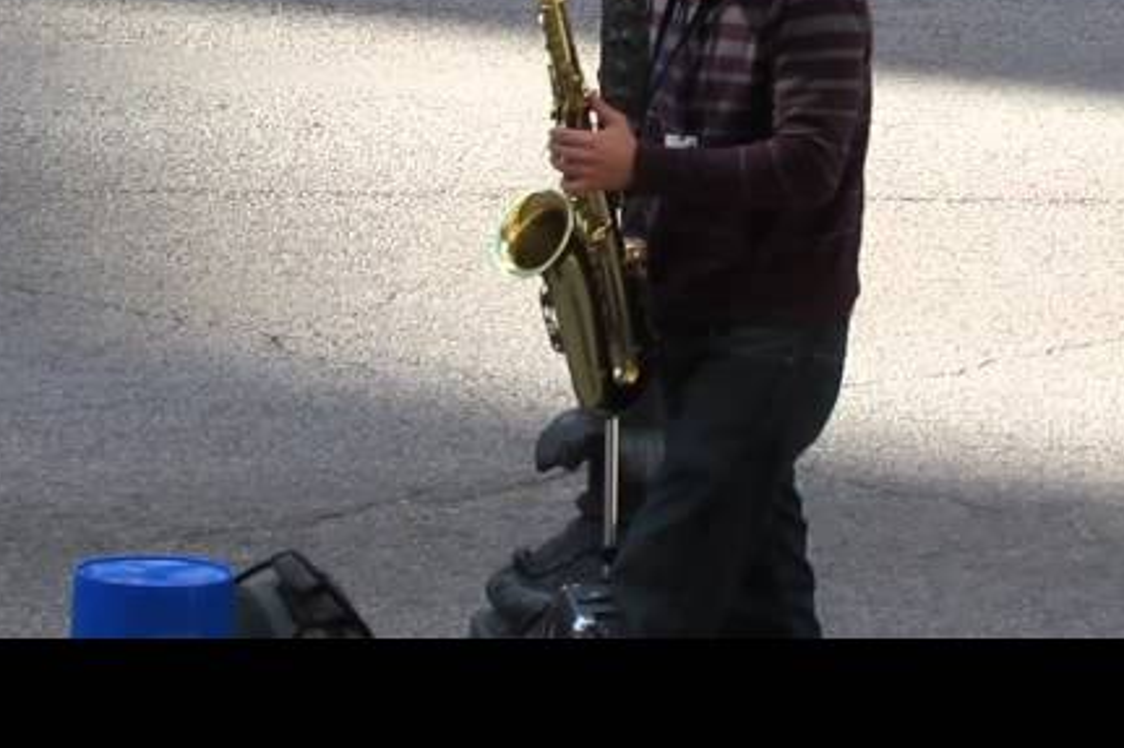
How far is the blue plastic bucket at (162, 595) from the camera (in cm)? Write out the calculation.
Endpoints: (69, 598), (235, 597)
Real size ≈ 28.9 cm
Size in pixels = √((235 − 69)² + (598 − 597)²) = 166 px
Focal length ≈ 6140 px
Depth = focal length × real size ÷ size in pixels = 6140 × 28.9 ÷ 166 = 1069.0 cm
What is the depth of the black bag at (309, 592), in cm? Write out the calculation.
Endpoints: (237, 631), (373, 632)
Real size ≈ 24.9 cm
Size in pixels = √((373 − 237)² + (632 − 631)²) = 136 px
Depth = focal length × real size ÷ size in pixels = 6140 × 24.9 ÷ 136 = 1124.2 cm
